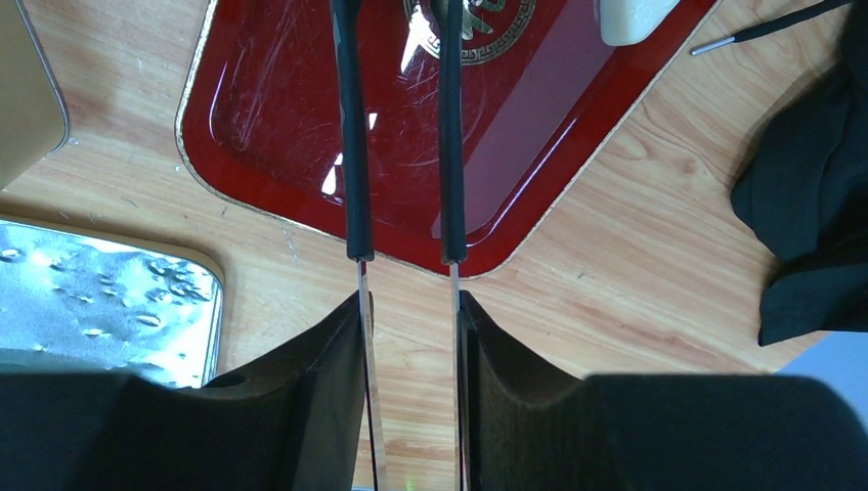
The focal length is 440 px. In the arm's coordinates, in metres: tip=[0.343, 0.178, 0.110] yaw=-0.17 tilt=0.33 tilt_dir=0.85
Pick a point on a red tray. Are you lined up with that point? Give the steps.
Red tray: at (556, 86)
Spot straight below the gripper: (387, 186)
Gap right in the image ≈ 0.082 m
Gap up in the image ≈ 0.047 m
Image right, in the arm's axes = (cos(yaw), sin(yaw)) = (cos(-0.17), sin(-0.17)) = (0.986, -0.169)
Image up, in the arm's axes = (-sin(yaw), cos(yaw)) = (0.169, 0.986)
Move = gap right · image right + gap up · image up = 0.082 · (0.986, -0.169) + 0.047 · (0.169, 0.986) = (0.089, 0.032) m
Target = tip + move = (0.343, 0.178) + (0.089, 0.032) = (0.432, 0.210) m
Distance to move = √(0.089² + 0.032²) = 0.095 m
Lined up (within 0.02 m)? 0.095 ≥ 0.02, so no
